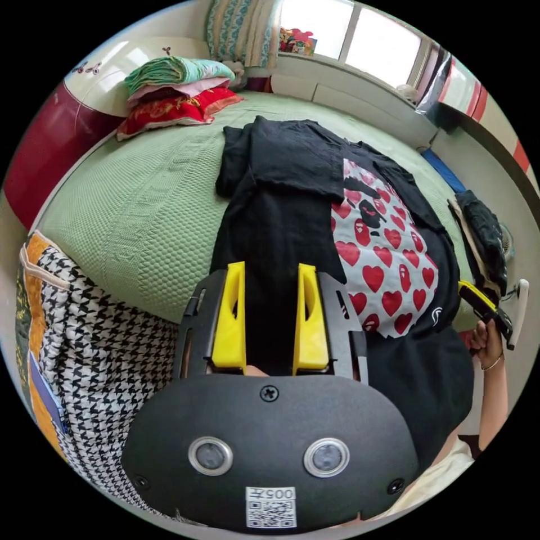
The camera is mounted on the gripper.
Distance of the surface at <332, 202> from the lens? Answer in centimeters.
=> It's about 27.8 centimeters away.
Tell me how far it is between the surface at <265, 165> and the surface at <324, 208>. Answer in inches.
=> They're about 5.5 inches apart.
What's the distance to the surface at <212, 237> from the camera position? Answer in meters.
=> 0.237 meters.
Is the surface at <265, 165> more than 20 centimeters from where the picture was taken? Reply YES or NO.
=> YES.
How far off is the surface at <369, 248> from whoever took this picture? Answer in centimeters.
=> 27.2 centimeters or so.
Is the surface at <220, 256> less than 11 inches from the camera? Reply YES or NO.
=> YES.
